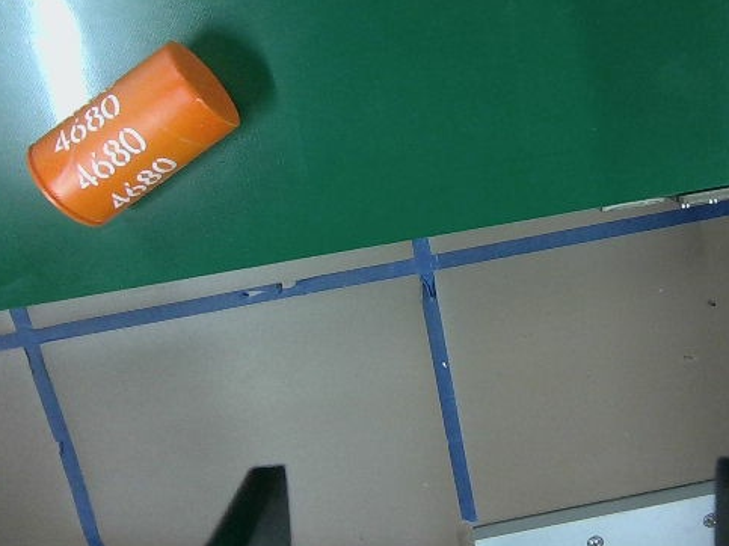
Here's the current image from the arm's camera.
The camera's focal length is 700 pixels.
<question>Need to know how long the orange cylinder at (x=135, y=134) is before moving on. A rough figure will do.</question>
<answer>approximately 9 centimetres</answer>
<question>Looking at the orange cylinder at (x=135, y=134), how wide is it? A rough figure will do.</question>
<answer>approximately 5 centimetres</answer>
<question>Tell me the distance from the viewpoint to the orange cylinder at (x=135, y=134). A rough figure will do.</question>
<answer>approximately 31 centimetres</answer>
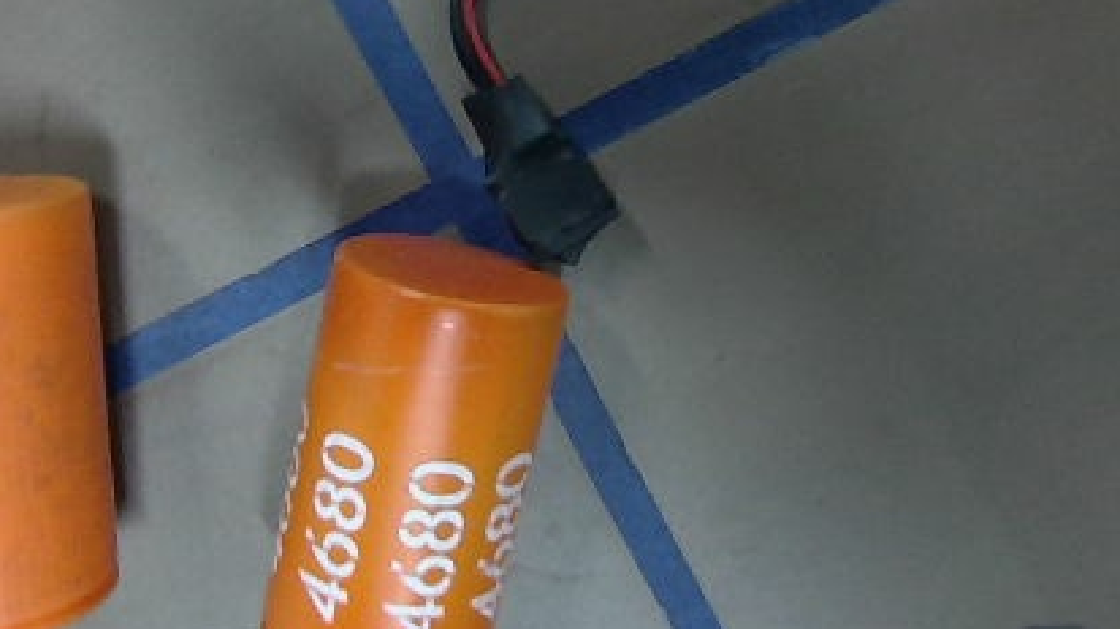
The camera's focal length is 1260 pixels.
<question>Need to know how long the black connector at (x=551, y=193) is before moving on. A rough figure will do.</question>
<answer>approximately 4 centimetres</answer>
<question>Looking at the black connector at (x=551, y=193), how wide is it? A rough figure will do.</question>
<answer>approximately 2 centimetres</answer>
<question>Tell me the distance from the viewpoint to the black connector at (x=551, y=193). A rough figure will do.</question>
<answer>approximately 25 centimetres</answer>
